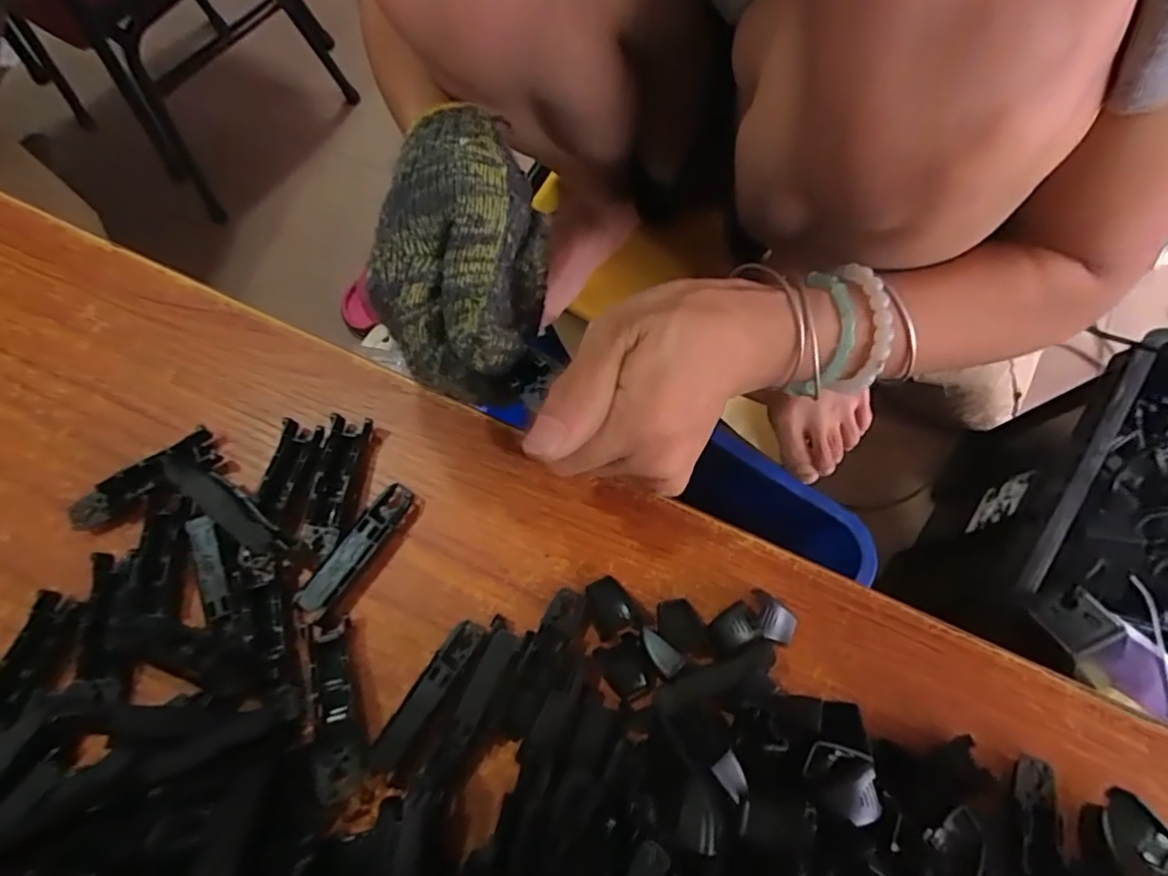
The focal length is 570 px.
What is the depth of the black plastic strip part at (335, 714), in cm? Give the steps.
Edges: (340, 624), (340, 804)
Actual size ≈ 7.0 cm
Size in the image = 804 - 624 = 180 px
Distance from the camera = focal length × actual size / size in the image = 570 × 7.0 / 180 = 22.2 cm
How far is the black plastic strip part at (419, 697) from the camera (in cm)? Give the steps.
Edges: (476, 623), (373, 773)
Actual size ≈ 7.3 cm
Size in the image = √((476 - 373)² + (773 - 623)²) = 182 px
Distance from the camera = focal length × actual size / size in the image = 570 × 7.3 / 182 = 22.9 cm
